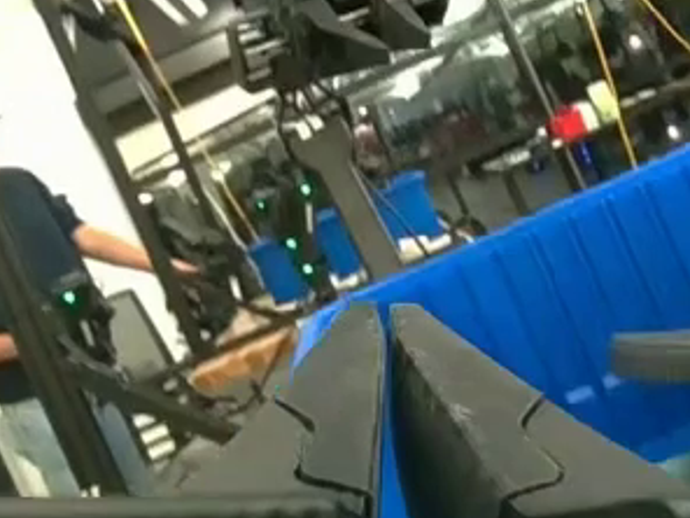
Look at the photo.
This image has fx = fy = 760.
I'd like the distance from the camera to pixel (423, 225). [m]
Somewhere near 2.452 m.
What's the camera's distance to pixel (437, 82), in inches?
Depth: 195.2 in.
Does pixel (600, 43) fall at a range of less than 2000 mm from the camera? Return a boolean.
false
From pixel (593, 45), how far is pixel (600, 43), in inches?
Somewhere around 1.7 in.
